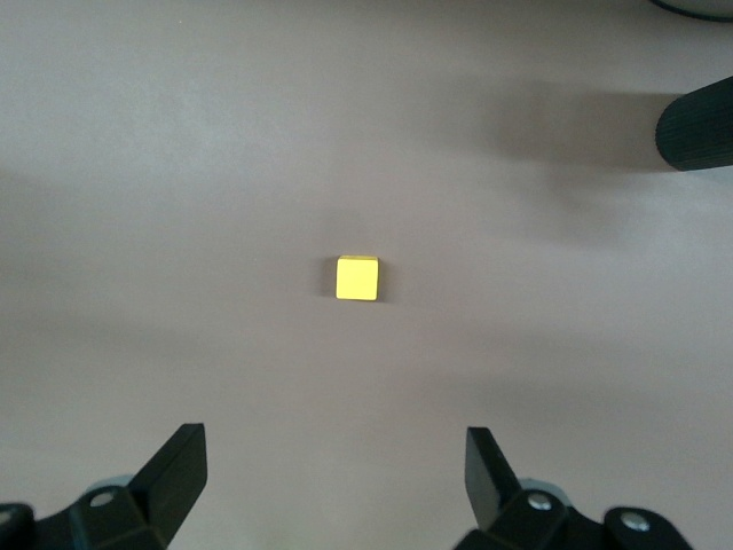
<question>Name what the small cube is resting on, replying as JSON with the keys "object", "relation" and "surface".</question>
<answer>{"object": "small cube", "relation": "on", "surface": "plain grey surface"}</answer>
<question>how far away is the block at column 356, row 279 from the surface at column 257, row 251
(in inches)</question>
<answer>5.8 inches</answer>
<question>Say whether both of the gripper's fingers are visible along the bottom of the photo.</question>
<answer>Yes, both are visible.</answer>
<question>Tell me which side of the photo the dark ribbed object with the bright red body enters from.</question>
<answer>The right side, but it's dark green or black, not red.</answer>
